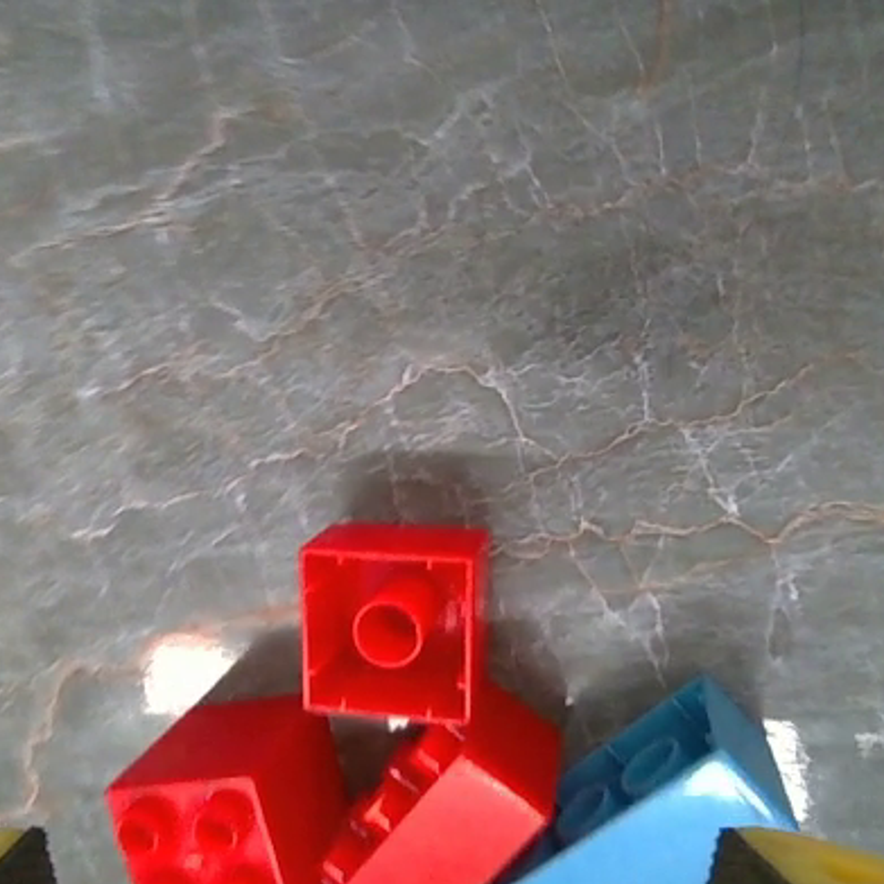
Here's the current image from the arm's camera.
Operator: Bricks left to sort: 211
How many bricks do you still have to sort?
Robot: I still have 211 bricks to sort.
Operator: For alignment with the light blue brick at (638, 848), what lateral step should the arm take? Roughly is fine. Don't use digits.
Robot: Forty-four millimetres to the right
Operator: distance left right from fingers to the upturned red brick at (392, 622)? Roughly is fine. Don't use digits.
Robot: Three millimetres to the right
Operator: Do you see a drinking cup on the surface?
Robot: No, there is no drinking cup in view.
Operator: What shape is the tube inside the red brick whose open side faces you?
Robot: It is a round, hollow cylinder.
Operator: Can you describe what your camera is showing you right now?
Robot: I see several toy building bricks, red ones and a blue one, gathered at the bottom of the view on a grey, veined surface that looks like stone. The rest of the surface is empty, with a few bright reflections near the bricks. Parts of my yellow and black gripper show at the bottom corners.
